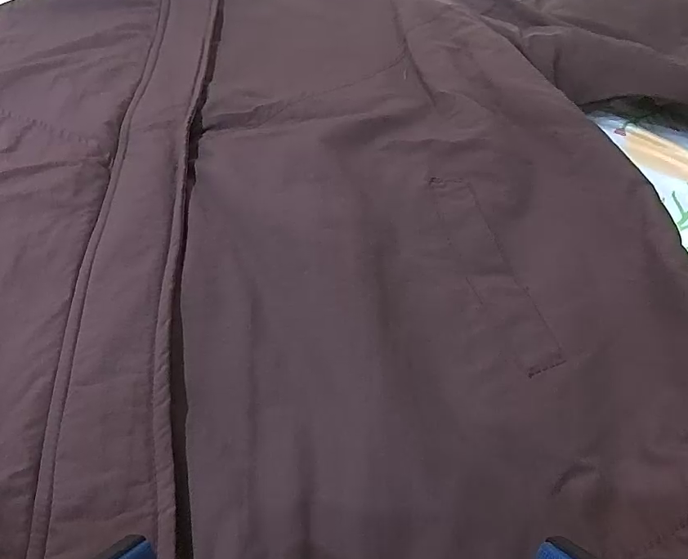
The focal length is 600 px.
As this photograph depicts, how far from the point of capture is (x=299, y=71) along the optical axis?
453 millimetres

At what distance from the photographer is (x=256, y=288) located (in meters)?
0.317

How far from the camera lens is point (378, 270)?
0.328 metres

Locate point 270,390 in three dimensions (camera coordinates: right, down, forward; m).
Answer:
(-0.034, 0.051, 0.280)

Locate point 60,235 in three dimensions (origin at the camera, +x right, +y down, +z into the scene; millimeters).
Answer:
(-169, -32, 341)

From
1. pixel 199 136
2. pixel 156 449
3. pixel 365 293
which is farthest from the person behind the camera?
pixel 199 136

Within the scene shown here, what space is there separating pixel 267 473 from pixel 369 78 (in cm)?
31.3

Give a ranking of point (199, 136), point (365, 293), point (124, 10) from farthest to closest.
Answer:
point (124, 10), point (199, 136), point (365, 293)

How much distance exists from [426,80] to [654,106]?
0.217 metres

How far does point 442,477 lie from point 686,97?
399 mm

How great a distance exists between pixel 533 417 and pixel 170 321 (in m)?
0.186

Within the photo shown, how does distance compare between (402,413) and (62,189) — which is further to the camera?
(62,189)

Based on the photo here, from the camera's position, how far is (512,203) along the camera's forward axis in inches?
14.49

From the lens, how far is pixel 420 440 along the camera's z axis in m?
0.267

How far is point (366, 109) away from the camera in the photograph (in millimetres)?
422

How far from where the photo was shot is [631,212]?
0.361 meters

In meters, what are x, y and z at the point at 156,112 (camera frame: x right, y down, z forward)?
(-0.133, -0.125, 0.417)

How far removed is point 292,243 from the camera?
1.109 ft

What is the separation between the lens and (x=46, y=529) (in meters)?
0.222

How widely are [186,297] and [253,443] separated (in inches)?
3.62

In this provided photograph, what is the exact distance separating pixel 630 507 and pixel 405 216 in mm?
201

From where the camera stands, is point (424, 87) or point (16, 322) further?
point (424, 87)

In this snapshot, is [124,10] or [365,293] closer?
[365,293]
